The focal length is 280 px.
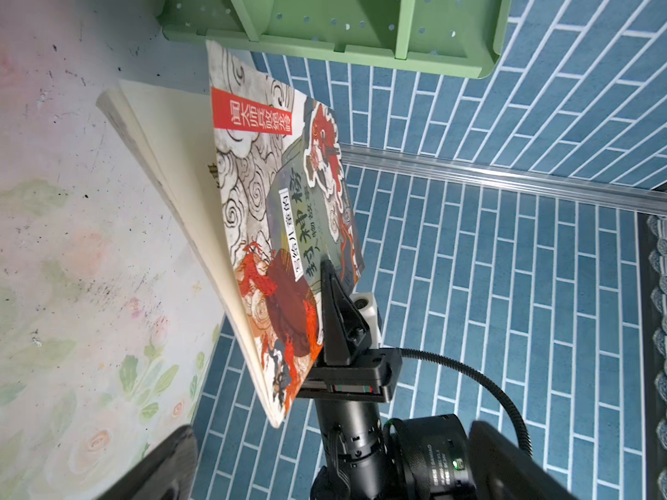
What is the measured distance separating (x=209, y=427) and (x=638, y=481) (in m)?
0.817

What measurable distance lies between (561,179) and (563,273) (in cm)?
19.9

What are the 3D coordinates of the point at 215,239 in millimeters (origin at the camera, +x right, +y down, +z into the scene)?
(-55, -4, 132)

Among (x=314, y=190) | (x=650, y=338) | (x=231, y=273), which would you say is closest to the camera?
(x=231, y=273)

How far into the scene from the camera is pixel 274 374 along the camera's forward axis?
0.145m

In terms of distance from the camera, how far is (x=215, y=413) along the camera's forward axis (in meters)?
0.580

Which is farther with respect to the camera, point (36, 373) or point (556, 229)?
point (556, 229)

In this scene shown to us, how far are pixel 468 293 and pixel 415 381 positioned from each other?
21.1cm

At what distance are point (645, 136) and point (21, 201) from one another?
0.863m

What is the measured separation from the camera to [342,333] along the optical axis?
0.662ft

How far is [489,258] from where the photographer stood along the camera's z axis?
2.050ft

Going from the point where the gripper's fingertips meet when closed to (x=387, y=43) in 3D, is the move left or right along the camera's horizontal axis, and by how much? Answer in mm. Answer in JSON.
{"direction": "right", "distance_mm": 52}

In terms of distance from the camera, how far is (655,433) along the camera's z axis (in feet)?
1.628

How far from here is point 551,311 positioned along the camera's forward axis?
1.900 feet

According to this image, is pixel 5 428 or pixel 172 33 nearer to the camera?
pixel 5 428

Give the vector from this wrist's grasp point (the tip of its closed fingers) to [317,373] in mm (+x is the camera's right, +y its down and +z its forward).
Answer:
(-12, 29, 109)

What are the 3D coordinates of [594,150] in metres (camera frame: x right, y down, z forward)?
(0.508, -0.179, 0.559)

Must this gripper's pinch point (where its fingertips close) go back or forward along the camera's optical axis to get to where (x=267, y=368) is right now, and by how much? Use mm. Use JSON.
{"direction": "forward", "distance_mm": 48}

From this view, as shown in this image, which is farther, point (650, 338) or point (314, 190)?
point (650, 338)

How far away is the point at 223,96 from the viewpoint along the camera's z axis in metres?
0.130

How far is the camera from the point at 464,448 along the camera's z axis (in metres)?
0.211

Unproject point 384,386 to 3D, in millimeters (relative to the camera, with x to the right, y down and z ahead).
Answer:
(35, 90, 190)

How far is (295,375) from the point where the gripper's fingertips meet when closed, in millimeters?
76

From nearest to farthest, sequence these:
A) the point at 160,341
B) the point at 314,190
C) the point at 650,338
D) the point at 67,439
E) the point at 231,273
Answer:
the point at 231,273, the point at 314,190, the point at 67,439, the point at 160,341, the point at 650,338

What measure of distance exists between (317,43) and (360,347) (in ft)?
0.932

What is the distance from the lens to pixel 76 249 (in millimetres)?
278

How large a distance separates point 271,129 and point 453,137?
556 mm
